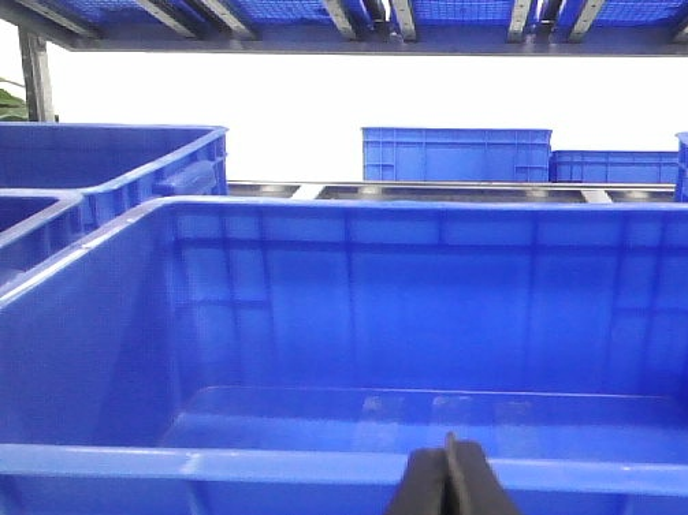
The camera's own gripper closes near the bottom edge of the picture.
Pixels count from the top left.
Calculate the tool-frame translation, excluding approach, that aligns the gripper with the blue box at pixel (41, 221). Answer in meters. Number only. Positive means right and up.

-0.264, -0.031

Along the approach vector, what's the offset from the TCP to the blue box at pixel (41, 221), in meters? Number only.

0.341

